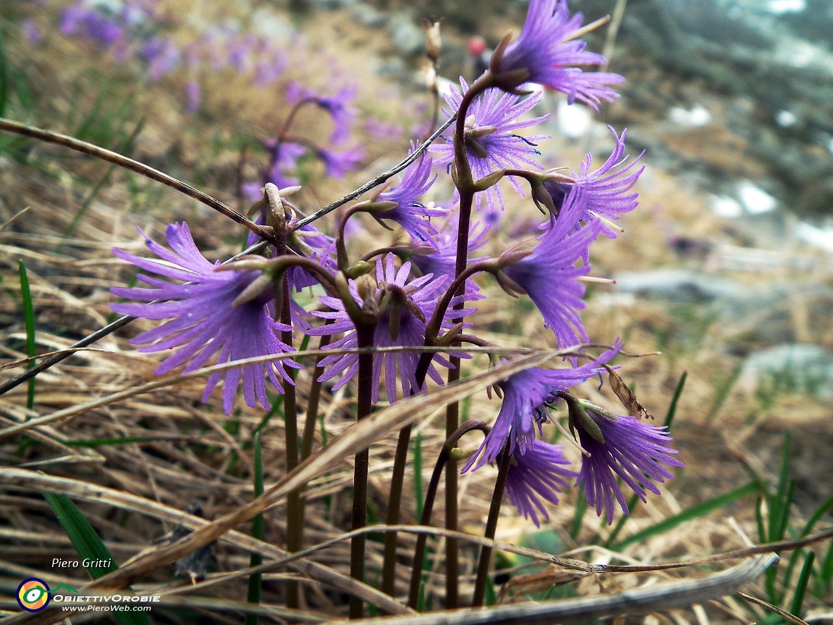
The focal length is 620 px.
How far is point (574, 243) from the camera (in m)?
0.083
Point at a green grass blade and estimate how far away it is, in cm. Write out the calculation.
Location: (29, 331)
Opposite edges: (23, 261), (31, 409)
Size in the image = √((31 - 23)² + (409 - 261)²) = 148 px
Actual size ≈ 3.0 cm
Distance from the camera = focal length · actual size / size in the image = 620 · 3.0 / 148 = 12.6 cm
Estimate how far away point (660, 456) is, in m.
0.092
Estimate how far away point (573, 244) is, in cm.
8.3
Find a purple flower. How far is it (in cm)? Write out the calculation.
Location: (205, 318)
Opposite edges: (113, 249), (280, 390)
Size in the image = √((280 - 113)² + (390 - 249)²) = 219 px
Actual size ≈ 3.0 cm
Distance from the camera = focal length · actual size / size in the image = 620 · 3.0 / 219 = 8.5 cm
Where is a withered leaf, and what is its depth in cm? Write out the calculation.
Location: (627, 395)
Opposite edges: (604, 365), (645, 418)
Size in the image = √((645 - 604)² + (418 - 365)²) = 67 px
Actual size ≈ 1.0 cm
Distance from the camera = focal length · actual size / size in the image = 620 · 1.0 / 67 = 9.3 cm
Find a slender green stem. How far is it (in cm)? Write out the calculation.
Location: (360, 467)
Opposite edges: (355, 618), (368, 327)
Size in the image = √((368 - 355)² + (618 - 327)²) = 291 px
Actual size ≈ 4.2 cm
Distance from the camera = focal length · actual size / size in the image = 620 · 4.2 / 291 = 8.9 cm
